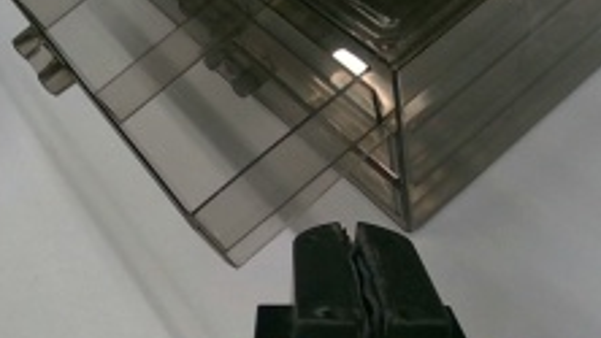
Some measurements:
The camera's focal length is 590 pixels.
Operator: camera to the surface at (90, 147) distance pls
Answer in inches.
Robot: Approximately 12.3 inches
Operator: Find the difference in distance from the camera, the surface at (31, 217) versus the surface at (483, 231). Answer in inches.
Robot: Approximately 2.2 inches
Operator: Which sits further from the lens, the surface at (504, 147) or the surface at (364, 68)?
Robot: The surface at (504, 147)
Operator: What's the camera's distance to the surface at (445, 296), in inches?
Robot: Approximately 9.0 inches
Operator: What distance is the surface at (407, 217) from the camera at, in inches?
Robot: Approximately 9.3 inches
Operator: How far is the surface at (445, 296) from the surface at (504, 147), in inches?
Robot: Approximately 2.8 inches
